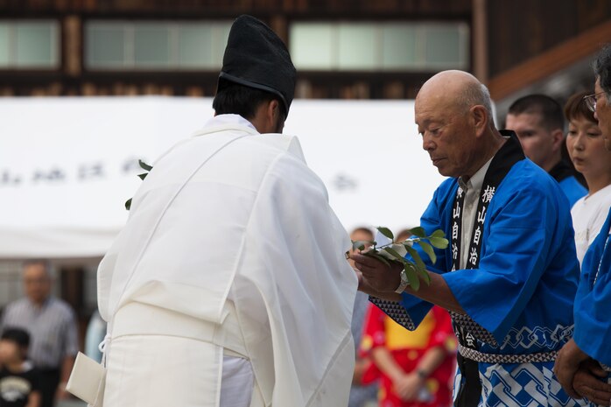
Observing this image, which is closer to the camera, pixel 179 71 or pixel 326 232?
pixel 326 232

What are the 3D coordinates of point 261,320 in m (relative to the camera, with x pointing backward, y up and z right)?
(-5.30, -0.33, -0.12)

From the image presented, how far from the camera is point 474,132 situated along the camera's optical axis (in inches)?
243

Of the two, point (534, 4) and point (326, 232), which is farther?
point (534, 4)

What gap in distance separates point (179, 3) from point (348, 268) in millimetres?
14883

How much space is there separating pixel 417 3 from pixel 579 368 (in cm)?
1525

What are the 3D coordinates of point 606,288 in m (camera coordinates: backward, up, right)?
(-5.14, -0.23, 0.82)

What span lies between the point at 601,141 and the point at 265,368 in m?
2.26

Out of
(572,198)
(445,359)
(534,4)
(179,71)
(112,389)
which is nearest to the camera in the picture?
(112,389)

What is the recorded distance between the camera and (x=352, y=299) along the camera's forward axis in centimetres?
561

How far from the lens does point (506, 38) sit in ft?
59.1

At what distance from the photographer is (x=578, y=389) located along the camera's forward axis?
5461mm

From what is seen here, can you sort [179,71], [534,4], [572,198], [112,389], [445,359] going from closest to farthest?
[112,389] → [572,198] → [445,359] → [534,4] → [179,71]

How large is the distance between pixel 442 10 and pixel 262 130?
14750 millimetres

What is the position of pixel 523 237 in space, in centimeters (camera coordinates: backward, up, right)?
(-582, -11, 67)

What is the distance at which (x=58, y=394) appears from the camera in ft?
54.4

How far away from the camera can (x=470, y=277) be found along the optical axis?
5.75m

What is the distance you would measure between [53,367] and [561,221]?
10617 mm

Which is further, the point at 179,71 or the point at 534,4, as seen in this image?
the point at 179,71

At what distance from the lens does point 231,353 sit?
5237 millimetres

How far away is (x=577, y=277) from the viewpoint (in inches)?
239

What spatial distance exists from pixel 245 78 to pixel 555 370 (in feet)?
4.29

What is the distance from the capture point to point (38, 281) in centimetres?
1615
